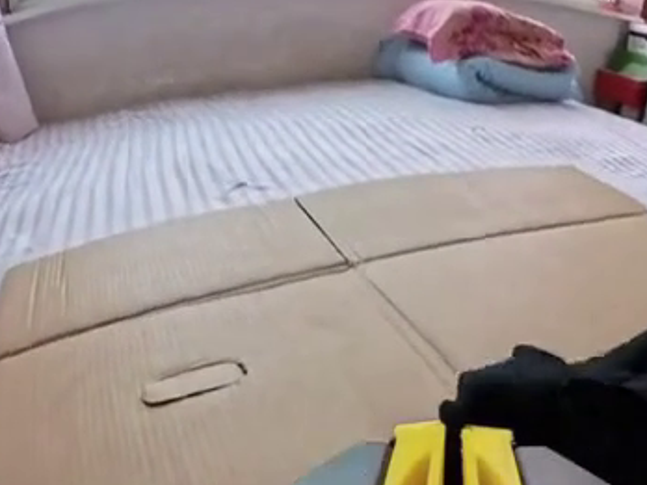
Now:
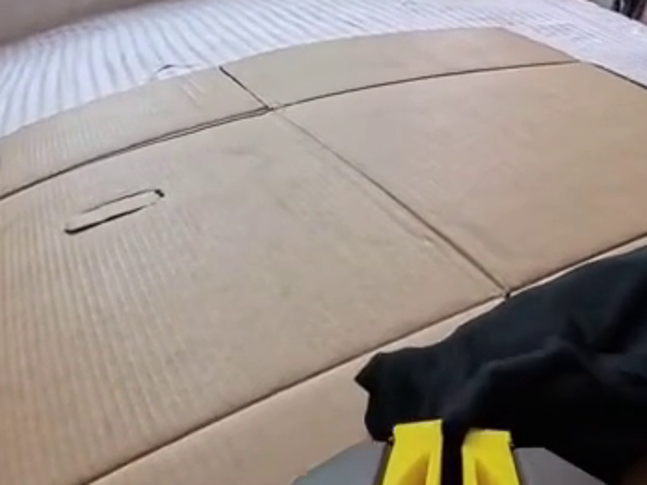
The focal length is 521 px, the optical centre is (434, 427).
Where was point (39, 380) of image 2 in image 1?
out of view
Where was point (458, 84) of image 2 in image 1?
[536, 245]
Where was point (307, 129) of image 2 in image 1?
[388, 295]
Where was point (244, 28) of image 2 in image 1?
[315, 146]
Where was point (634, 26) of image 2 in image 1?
out of view
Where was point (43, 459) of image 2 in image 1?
out of view
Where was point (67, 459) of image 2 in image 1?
out of view
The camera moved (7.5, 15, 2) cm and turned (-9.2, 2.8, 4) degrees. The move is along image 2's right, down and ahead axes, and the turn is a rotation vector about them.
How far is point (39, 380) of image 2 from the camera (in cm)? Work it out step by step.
Same point in image 1: out of view, so can't triangulate
Depth ≈ 39.6 cm
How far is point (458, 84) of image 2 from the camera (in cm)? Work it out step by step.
Same point in image 1: (536, 245)
Lens distortion: too large to triangulate
Depth ≈ 89.4 cm
